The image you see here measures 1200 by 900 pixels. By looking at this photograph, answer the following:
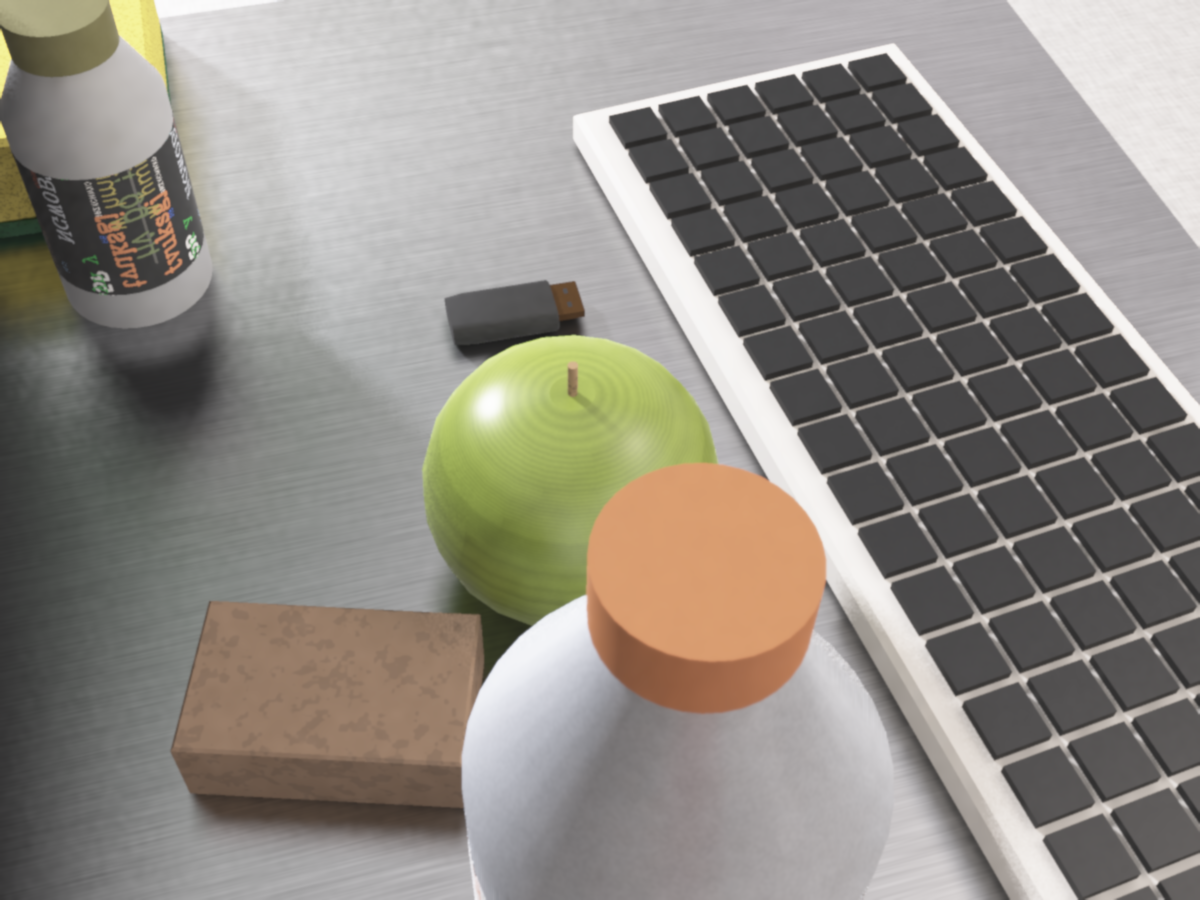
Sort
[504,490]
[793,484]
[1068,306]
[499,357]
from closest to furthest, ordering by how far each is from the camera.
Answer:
[504,490] → [499,357] → [793,484] → [1068,306]

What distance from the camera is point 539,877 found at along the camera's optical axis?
0.20 metres

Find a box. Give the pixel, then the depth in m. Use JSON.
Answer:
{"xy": [330, 704], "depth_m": 0.344}

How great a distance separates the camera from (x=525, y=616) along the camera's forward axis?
0.36 metres

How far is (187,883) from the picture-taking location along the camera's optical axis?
1.117ft

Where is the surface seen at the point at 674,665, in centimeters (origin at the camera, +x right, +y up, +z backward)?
(0.9, -2.6, -17.0)

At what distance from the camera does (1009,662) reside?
1.206ft

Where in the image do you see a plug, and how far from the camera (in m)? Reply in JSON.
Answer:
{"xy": [511, 311], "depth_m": 0.450}

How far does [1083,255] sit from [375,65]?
0.887 ft

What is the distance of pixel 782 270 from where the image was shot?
452mm

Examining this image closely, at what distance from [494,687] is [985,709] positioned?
0.581ft

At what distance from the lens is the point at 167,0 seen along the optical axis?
73.86 inches

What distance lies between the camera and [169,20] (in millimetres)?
557

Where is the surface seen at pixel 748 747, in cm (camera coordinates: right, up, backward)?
(2.0, -3.9, -18.8)

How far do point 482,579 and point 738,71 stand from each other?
27.5 cm

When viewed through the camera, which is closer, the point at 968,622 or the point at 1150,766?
the point at 1150,766

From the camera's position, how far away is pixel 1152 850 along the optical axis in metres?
0.33

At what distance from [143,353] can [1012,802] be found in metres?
0.29

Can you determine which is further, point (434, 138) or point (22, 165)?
point (434, 138)
